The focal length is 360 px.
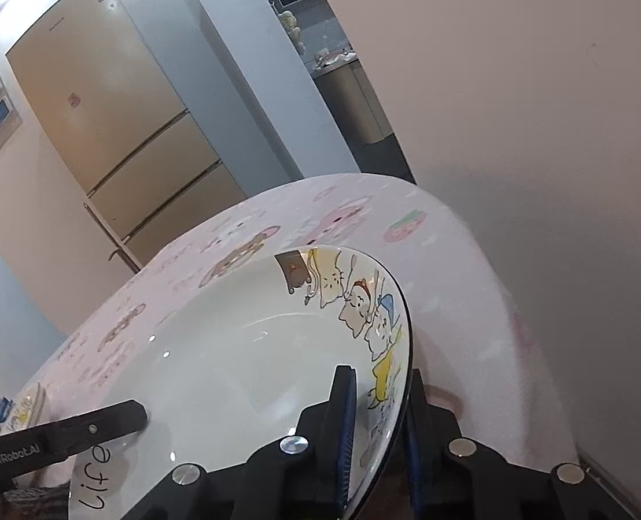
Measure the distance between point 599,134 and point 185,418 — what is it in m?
0.342

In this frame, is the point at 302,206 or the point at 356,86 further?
the point at 356,86

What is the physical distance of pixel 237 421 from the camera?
0.166 m

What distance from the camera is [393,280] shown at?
14.2cm

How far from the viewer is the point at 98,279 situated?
1.740m

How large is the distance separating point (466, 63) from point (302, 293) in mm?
269

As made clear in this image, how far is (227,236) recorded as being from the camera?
0.430 m

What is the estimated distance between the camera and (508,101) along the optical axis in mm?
265

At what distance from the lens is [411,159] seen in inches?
20.39

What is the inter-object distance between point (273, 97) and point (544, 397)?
58.01 inches

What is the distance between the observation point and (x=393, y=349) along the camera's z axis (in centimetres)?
12.5

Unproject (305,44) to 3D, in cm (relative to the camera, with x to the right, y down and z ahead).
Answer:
(-11.3, -108.8, 155.9)

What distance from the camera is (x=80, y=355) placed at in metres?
0.448

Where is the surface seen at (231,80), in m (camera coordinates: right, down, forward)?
(-0.479, -0.911, 1.614)

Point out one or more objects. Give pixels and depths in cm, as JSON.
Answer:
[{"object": "pink table", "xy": [318, 218], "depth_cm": 31.8}, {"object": "plate", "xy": [236, 357], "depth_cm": 20.2}, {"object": "fridge", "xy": [106, 115], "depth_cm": 110.5}]

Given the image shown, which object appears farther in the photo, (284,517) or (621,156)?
(621,156)

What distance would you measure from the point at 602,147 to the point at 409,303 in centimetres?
19.9
